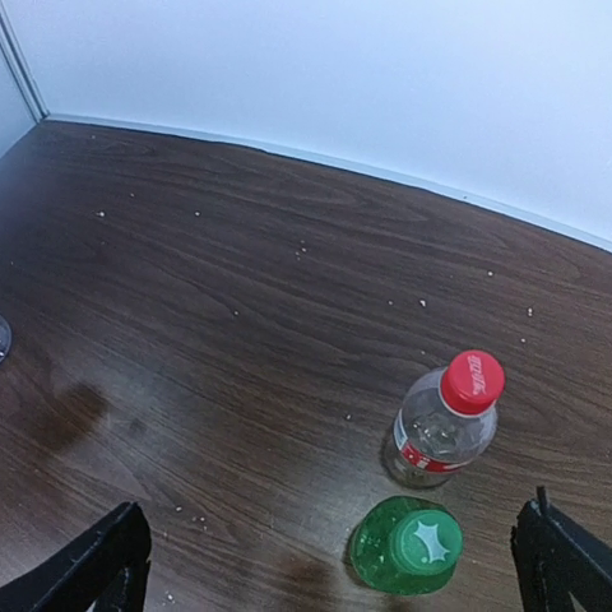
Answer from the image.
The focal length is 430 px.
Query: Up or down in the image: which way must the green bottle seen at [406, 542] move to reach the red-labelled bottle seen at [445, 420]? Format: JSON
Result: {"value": "up"}
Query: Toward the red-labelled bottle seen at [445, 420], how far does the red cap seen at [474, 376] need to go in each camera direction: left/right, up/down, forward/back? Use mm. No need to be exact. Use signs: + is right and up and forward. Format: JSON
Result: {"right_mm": -8, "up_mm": -27, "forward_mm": 20}
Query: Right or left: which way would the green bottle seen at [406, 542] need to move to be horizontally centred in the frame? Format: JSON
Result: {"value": "left"}
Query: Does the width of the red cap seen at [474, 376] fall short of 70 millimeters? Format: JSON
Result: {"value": true}
